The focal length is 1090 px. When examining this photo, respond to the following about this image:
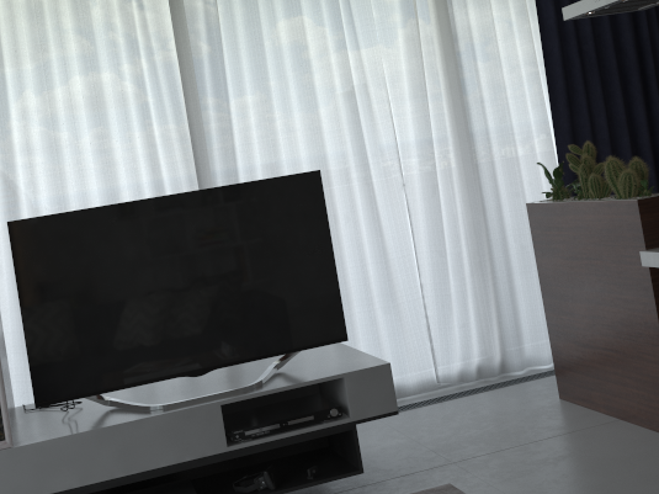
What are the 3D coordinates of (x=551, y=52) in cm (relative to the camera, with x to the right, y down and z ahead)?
(126, -110, 607)

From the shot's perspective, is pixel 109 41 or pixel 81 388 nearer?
pixel 81 388

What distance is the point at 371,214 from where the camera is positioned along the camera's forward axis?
5.86 metres

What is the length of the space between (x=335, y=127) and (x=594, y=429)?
82.0 inches

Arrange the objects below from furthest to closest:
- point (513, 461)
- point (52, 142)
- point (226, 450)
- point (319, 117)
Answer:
point (319, 117)
point (52, 142)
point (513, 461)
point (226, 450)

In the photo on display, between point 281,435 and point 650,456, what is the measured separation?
55.7 inches

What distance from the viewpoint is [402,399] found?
236 inches

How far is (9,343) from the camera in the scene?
5.48 m

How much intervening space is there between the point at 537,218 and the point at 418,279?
94cm

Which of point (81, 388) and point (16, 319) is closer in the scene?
point (81, 388)

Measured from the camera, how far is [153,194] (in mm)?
5612

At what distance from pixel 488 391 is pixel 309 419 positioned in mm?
1833

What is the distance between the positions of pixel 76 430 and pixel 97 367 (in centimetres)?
27

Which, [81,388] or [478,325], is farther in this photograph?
[478,325]

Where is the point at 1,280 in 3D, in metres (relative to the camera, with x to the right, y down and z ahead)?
(-1.61, 0.16, 5.46)

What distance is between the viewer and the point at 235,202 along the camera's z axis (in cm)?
435

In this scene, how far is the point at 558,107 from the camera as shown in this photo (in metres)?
6.09

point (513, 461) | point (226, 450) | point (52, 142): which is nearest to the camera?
point (226, 450)

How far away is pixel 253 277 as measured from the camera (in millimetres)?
4375

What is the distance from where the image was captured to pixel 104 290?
423cm

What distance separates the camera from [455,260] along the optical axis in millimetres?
6026

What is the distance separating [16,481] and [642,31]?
167 inches

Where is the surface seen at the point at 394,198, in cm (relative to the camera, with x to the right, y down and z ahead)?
(36, -26, 592)
